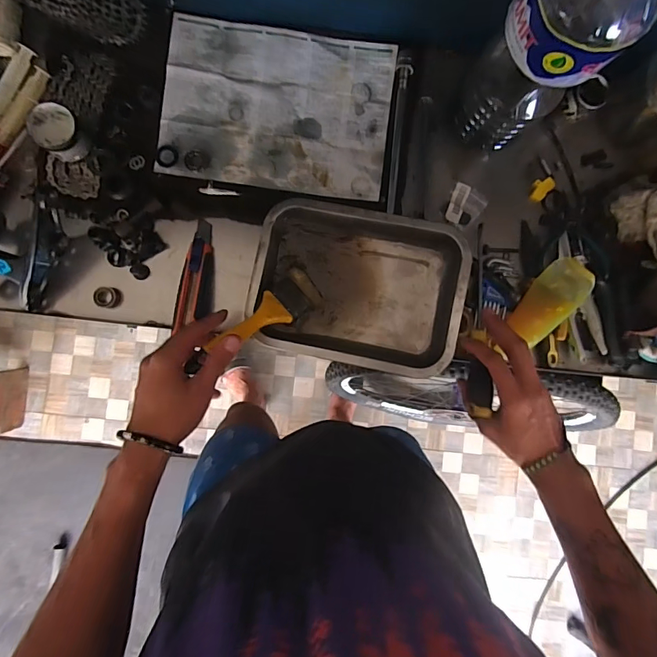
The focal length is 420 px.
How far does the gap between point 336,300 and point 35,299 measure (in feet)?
1.26

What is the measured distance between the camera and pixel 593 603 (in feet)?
1.29

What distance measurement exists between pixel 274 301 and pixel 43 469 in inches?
56.75

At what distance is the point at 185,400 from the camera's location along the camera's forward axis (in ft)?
1.40

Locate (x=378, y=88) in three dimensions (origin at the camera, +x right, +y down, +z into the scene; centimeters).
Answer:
(6.8, -32.5, 54.0)

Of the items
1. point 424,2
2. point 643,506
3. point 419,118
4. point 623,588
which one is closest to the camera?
point 623,588

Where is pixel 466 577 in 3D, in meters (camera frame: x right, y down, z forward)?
(0.109, 0.194, 0.334)

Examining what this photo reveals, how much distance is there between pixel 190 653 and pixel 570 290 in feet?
1.78

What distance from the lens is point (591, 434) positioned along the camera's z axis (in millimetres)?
1480

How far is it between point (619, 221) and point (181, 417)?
605mm

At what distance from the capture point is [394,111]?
0.54 m

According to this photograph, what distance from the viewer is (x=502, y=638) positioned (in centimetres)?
27.0

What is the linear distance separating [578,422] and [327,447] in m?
0.85

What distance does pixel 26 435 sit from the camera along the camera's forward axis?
1.45 m

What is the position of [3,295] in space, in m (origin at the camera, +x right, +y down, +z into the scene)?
(-0.430, -0.046, 0.572)

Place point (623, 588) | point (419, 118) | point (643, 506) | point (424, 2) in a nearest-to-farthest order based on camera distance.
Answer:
point (623, 588), point (424, 2), point (419, 118), point (643, 506)

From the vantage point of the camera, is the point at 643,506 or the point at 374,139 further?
the point at 643,506

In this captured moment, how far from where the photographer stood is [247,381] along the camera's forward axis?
1420 mm

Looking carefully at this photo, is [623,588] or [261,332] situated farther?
[261,332]

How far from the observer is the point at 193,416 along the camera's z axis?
43.4cm

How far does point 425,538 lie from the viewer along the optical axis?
37.5cm

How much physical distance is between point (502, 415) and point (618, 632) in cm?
20.0

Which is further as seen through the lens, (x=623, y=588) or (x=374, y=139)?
(x=374, y=139)
